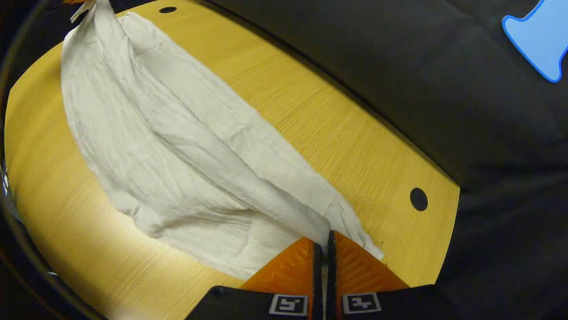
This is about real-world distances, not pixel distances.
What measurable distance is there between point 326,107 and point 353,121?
0.067 metres

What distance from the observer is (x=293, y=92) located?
0.415 metres

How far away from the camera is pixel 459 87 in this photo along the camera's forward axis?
28.4 centimetres

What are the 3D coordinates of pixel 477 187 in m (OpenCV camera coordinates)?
(0.500, 0.098, 0.405)

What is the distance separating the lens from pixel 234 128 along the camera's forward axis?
33.0cm

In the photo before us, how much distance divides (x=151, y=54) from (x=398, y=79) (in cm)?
50.2

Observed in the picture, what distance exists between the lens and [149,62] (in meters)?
0.315

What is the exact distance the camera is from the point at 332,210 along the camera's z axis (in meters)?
0.305

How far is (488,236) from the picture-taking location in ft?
1.320

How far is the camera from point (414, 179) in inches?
15.63

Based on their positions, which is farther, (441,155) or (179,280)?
(441,155)

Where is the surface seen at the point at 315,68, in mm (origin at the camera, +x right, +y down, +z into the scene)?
(69, -245, 470)

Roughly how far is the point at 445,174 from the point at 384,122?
22.4 centimetres

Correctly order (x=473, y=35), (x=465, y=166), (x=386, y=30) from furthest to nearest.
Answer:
(x=465, y=166) > (x=386, y=30) > (x=473, y=35)

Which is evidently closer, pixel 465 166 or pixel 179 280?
pixel 179 280

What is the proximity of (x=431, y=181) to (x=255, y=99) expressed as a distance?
1.399ft

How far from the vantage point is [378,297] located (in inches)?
2.49

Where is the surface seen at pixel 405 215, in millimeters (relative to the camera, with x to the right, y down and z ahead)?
(218, 121, 346)

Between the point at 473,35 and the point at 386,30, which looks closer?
the point at 473,35

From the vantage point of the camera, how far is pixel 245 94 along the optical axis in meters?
0.373

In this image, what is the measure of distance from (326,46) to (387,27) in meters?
0.144

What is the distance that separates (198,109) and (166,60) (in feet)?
0.508

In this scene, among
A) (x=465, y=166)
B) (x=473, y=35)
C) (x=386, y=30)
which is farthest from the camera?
(x=465, y=166)
